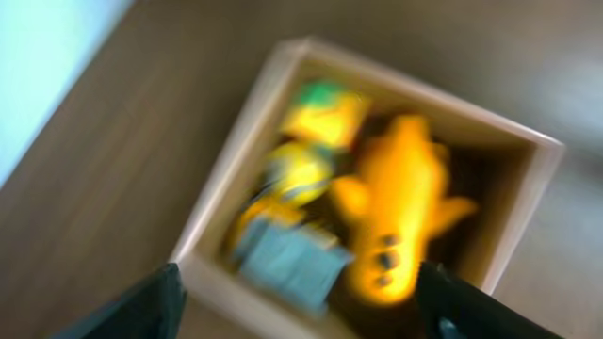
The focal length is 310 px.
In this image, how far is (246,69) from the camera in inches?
13.48

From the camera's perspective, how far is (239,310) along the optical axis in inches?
8.19

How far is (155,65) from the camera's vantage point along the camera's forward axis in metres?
0.36

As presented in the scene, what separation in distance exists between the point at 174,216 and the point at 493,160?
0.31 m

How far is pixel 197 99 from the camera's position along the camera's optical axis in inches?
13.70

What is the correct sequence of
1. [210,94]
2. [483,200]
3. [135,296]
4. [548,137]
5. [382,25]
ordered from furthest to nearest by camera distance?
[210,94]
[382,25]
[548,137]
[483,200]
[135,296]

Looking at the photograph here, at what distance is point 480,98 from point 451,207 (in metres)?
0.13

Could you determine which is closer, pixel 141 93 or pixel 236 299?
pixel 236 299

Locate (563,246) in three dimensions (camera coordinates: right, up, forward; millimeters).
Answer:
(228, -66, 264)

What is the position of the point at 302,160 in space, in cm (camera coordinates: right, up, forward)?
(0.0, 0.8, 26.1)

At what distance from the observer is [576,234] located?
26.4 cm

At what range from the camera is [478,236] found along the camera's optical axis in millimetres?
227

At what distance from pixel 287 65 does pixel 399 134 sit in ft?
0.33

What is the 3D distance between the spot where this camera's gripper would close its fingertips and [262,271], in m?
0.14

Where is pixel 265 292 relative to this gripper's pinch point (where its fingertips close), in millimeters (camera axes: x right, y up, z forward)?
(-26, -55, 127)

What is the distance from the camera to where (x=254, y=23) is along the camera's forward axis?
35.0 centimetres

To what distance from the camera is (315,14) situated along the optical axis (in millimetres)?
338

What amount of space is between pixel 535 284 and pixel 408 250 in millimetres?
136

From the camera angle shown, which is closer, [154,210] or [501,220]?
[501,220]

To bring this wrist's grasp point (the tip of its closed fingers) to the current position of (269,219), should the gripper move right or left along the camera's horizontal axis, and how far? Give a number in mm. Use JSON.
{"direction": "left", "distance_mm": 24}

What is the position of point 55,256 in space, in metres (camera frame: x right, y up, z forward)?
(-0.284, -0.099, 0.347)

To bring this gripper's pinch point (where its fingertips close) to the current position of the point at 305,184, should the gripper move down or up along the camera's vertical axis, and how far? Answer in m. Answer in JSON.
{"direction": "up", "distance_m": 0.022}

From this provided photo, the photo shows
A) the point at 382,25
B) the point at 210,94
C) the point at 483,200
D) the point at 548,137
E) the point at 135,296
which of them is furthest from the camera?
the point at 210,94

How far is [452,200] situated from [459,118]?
0.204 ft

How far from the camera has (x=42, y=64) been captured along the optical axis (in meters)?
0.35

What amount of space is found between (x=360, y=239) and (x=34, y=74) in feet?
1.31

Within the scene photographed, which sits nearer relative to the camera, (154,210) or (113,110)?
(154,210)
